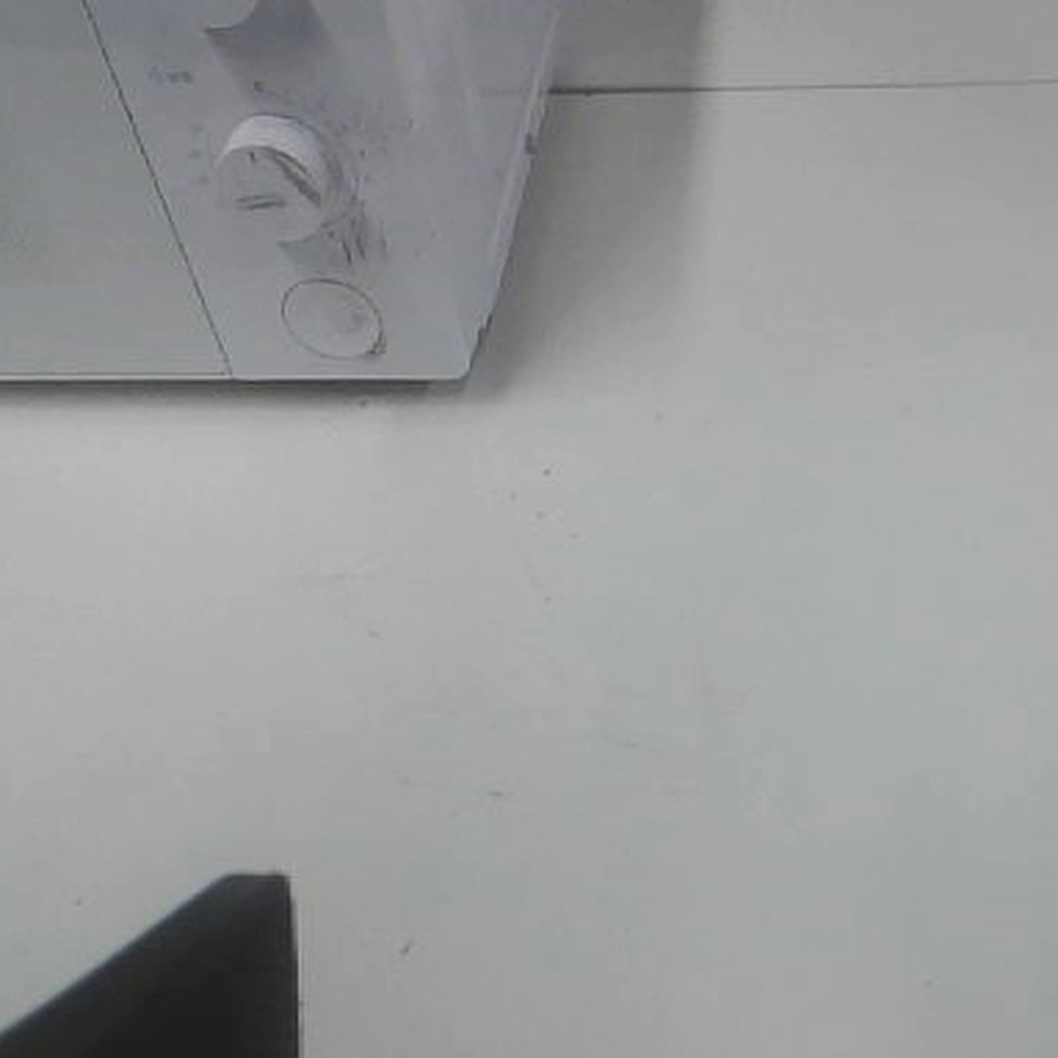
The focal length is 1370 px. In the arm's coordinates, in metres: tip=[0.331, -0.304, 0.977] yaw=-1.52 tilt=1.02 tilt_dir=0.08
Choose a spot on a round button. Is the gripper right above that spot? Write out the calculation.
Round button: at (335, 319)
Going straight down, the gripper lands: below the picture
Offset right in the picture ≈ -0.144 m
Offset up in the picture ≈ 0.347 m
Picture right, in the arm's axes = (cos(yaw), sin(yaw)) = (cos(-1.52), sin(-1.52)) = (0.051, -0.999)
Picture up, in the arm's axes = (-sin(yaw), cos(yaw)) = (0.999, 0.051)
Move = offset right × picture right + offset up × picture up = -0.144 × (0.051, -0.999) + 0.347 × (0.999, 0.051) = (0.339, 0.162) m
Goal = tip + move = (0.331, -0.304) + (0.339, 0.162) = (0.670, -0.142) m
Length of the move = √(0.339² + 0.162²) = 0.376 m
Lined up (within 0.02 m)? 0.376 ≥ 0.02, so no
